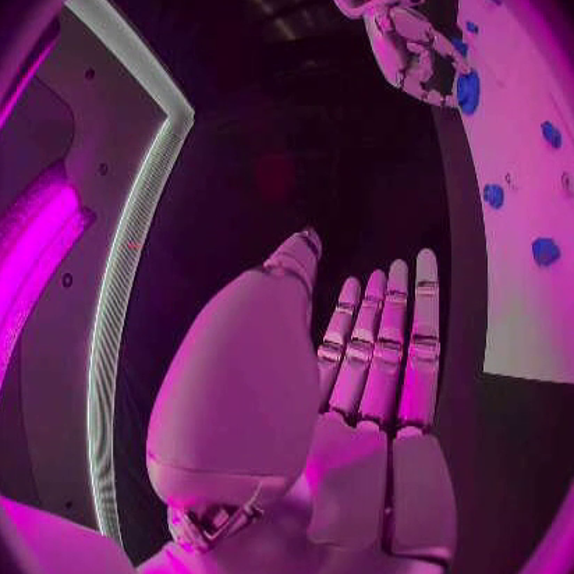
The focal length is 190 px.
Input: Give the 3D distance separating the spot at pixel (208, 101) and the spot at pixel (151, 286). Report lengths in mm.
Output: 1463 mm
Input: Quick one: the spot at pixel (151, 286) or the spot at pixel (208, 101), which is farther out from the camera?
Output: the spot at pixel (208, 101)
Input: Could you estimate how far the spot at pixel (153, 374) is from the camera (mm)?
Output: 806 mm
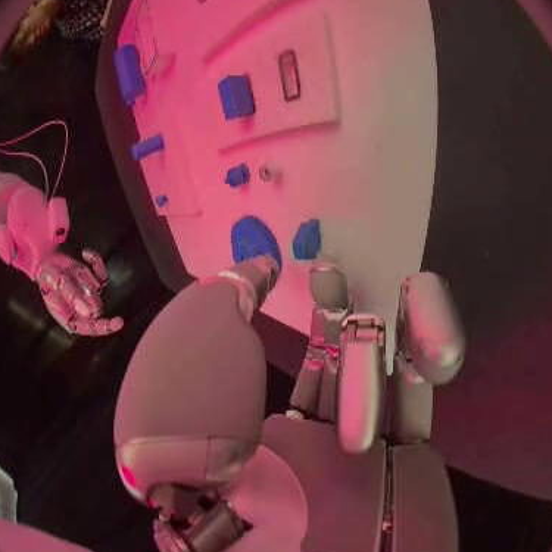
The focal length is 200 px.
Input: Give the 3D distance separating the spot at pixel (364, 144) and the spot at pixel (374, 93). Report lengths in mm.
Output: 24 mm
Input: Could you estimate how far the spot at pixel (276, 142) is from the camera (mm)?
Output: 133 mm
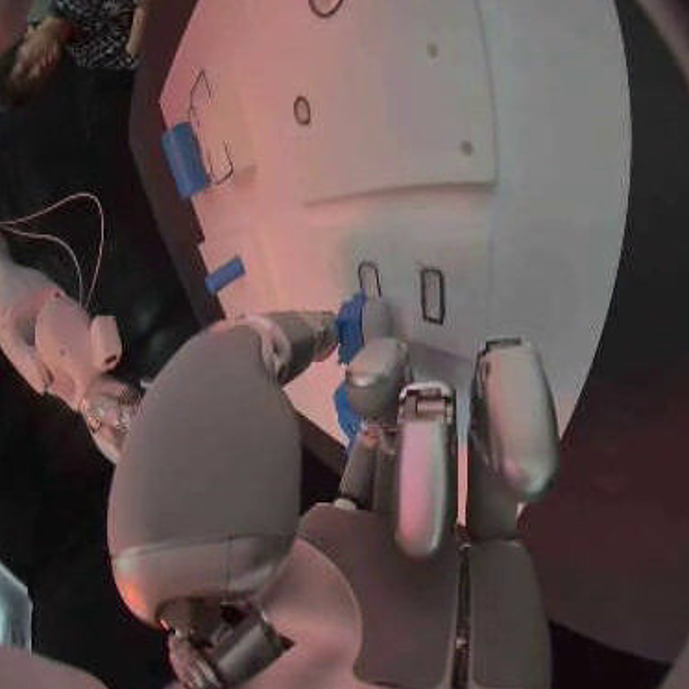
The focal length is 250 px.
Input: Give the 3D distance separating the spot at pixel (359, 96) and the spot at pixel (390, 305). Report lengths in mm.
Output: 85 mm
Input: Could you estimate how far the spot at pixel (244, 128) is from the camera (mm)?
Output: 142 mm
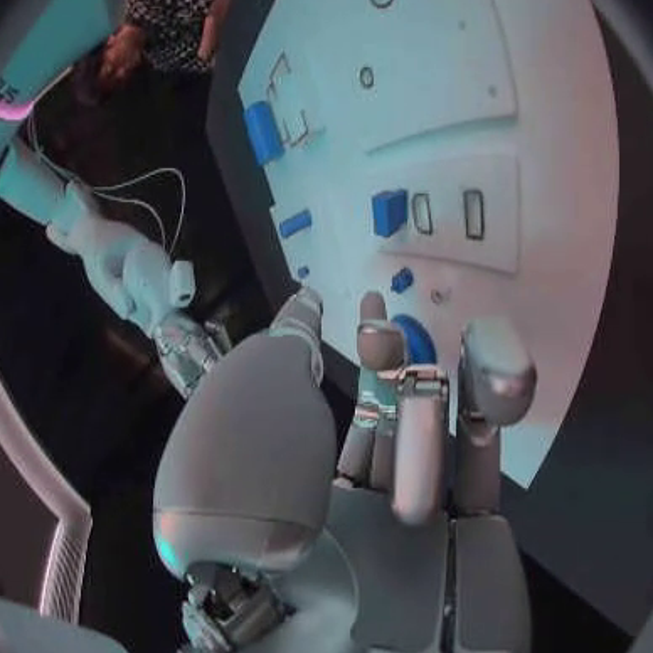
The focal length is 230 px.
Input: Give the 3D distance separating the spot at pixel (236, 170) and the spot at pixel (297, 266). Report lengths in mm.
Output: 248 mm
Input: Could you estimate how far the spot at pixel (504, 187) is from the camera (mm)?
Output: 91 mm
